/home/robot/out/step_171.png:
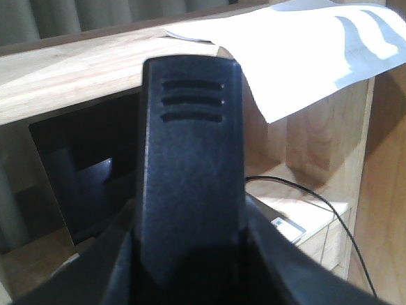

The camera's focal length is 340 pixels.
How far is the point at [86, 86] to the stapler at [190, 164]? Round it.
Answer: 20 centimetres.
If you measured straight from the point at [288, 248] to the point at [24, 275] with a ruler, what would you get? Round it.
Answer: 55 centimetres.
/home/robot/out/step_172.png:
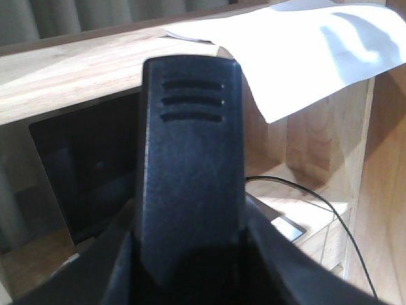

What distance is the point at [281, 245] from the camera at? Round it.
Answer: 9 centimetres.
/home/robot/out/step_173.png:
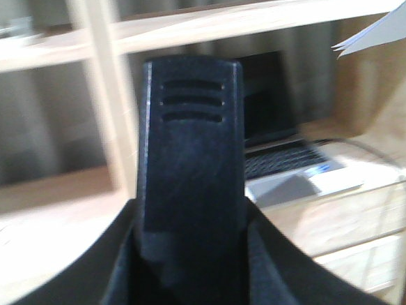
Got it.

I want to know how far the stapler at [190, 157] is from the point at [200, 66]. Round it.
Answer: 3 centimetres.
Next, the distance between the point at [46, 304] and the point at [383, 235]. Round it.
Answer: 84 centimetres.
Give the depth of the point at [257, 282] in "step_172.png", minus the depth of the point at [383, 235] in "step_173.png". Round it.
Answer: -68 centimetres.
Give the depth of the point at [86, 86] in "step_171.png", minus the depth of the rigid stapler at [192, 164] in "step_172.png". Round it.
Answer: 17 centimetres.
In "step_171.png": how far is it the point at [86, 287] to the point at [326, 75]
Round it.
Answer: 35 centimetres.
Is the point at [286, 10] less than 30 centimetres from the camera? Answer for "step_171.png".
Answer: No.
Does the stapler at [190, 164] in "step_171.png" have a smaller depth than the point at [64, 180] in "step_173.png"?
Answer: Yes.
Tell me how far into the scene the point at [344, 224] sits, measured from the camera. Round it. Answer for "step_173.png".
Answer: 70 centimetres.
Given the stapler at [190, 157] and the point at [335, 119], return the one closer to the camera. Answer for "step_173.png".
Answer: The stapler at [190, 157].
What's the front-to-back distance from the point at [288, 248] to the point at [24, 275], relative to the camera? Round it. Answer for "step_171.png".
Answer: 44 centimetres.
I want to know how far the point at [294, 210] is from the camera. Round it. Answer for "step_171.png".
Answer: 62 centimetres.
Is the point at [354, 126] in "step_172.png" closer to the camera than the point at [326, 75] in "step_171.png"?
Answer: No.
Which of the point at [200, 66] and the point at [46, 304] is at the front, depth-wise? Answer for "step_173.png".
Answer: The point at [46, 304].
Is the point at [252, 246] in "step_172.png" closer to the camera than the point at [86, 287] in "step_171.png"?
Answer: No.
